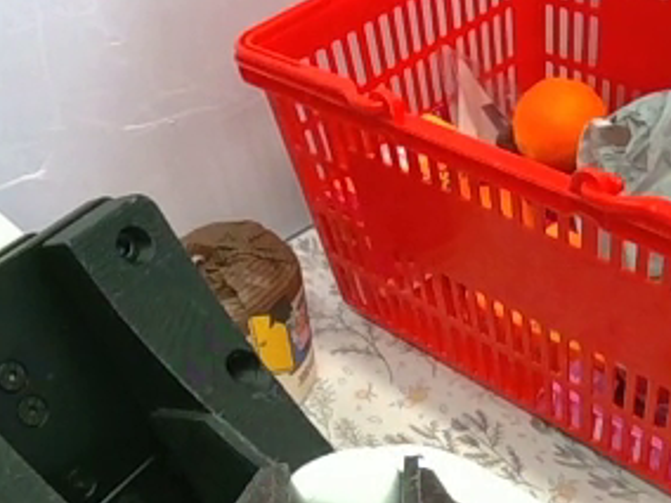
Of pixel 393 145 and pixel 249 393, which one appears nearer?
pixel 249 393

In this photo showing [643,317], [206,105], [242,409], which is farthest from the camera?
[206,105]

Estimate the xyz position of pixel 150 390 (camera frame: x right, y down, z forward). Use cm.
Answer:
(-3.7, 2.8, 18.7)

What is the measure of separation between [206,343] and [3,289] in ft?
0.130

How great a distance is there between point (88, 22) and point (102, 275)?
0.596 m

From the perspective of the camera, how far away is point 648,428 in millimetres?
552

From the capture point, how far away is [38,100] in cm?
72.8

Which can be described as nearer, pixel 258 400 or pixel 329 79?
pixel 258 400

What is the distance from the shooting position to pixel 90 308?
0.602 ft

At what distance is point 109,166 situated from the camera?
78.8cm

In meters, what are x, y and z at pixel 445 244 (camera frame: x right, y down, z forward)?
(0.071, -0.004, 0.601)

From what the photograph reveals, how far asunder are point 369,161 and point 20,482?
0.470m

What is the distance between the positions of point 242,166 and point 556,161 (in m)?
0.285

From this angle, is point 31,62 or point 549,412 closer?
point 549,412

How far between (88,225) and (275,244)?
49.5 cm

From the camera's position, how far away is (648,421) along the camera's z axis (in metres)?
0.548

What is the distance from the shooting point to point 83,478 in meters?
0.185

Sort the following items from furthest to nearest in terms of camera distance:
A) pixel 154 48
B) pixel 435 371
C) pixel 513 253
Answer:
pixel 154 48, pixel 435 371, pixel 513 253

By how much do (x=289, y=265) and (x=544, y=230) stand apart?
0.669ft

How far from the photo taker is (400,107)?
0.549m

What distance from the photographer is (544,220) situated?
513 mm

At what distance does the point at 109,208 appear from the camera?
0.185m

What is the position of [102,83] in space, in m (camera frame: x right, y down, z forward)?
(-0.183, -0.130, 0.756)
